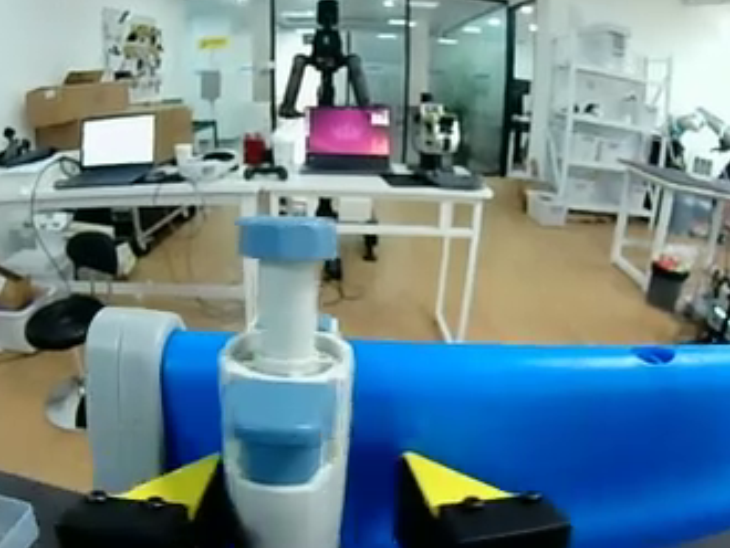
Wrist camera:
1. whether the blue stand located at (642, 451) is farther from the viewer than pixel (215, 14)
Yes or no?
no
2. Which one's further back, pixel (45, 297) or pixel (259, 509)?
pixel (45, 297)
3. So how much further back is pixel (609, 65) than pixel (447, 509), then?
3.60m
